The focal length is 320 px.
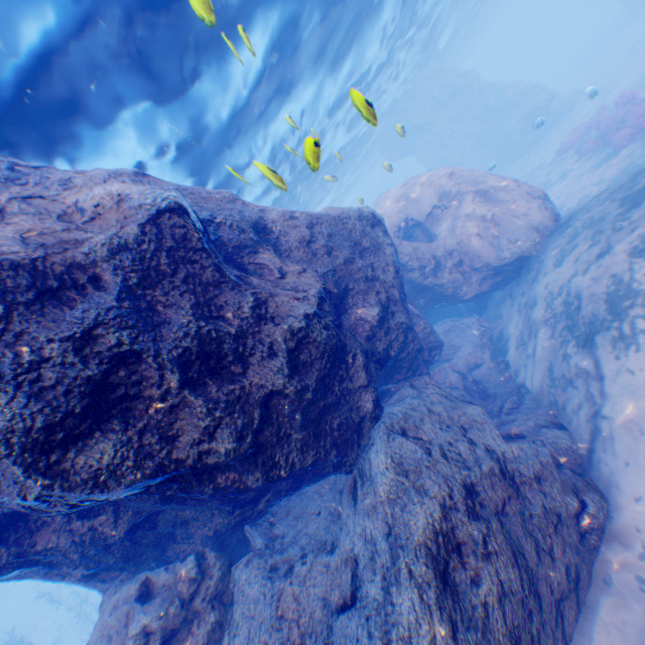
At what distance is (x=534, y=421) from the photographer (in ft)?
22.9

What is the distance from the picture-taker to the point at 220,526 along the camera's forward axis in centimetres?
580

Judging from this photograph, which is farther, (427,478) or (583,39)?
(583,39)

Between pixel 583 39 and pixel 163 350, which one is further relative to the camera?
pixel 583 39

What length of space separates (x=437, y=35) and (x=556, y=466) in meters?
36.2

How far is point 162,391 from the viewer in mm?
3754

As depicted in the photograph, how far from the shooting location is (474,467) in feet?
16.7

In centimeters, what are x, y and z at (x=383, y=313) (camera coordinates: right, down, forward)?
(135, -19, 714)

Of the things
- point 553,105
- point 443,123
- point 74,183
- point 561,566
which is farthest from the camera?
point 443,123

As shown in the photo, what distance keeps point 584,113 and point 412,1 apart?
14.5 meters

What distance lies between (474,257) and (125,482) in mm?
11373

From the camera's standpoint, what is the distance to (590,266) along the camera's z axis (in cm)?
729

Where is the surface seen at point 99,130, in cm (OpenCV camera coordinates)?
(-543, -467, 785)

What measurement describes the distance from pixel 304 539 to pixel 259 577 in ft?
2.81

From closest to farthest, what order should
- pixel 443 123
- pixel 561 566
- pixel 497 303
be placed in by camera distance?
pixel 561 566 < pixel 497 303 < pixel 443 123

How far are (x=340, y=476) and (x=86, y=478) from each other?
15.2ft

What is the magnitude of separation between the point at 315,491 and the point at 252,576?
1961 mm

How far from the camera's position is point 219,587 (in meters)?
5.17

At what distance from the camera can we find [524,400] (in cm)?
802

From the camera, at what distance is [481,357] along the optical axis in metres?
10.5

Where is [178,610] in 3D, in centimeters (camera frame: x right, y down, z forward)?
(-216, 433, 485)

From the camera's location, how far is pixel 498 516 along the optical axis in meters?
4.64

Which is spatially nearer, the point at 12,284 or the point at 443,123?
the point at 12,284
